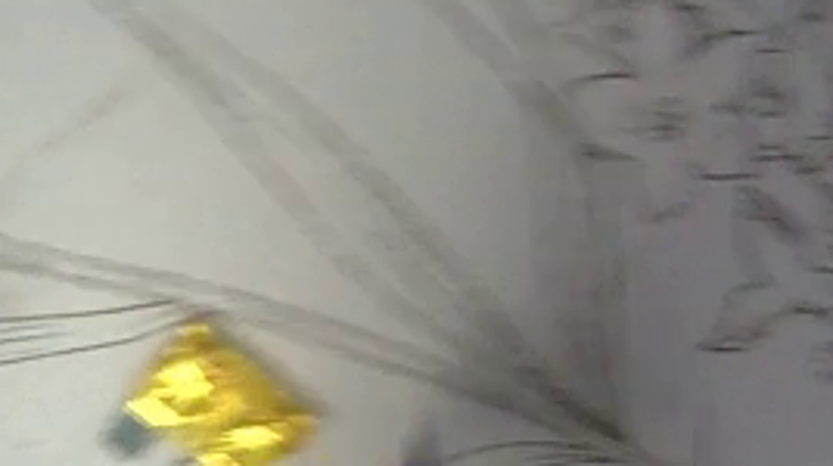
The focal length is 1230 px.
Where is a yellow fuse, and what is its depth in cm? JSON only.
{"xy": [206, 392], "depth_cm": 14.2}
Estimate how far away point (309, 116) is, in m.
0.130
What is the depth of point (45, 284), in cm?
13.6
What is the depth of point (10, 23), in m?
0.123
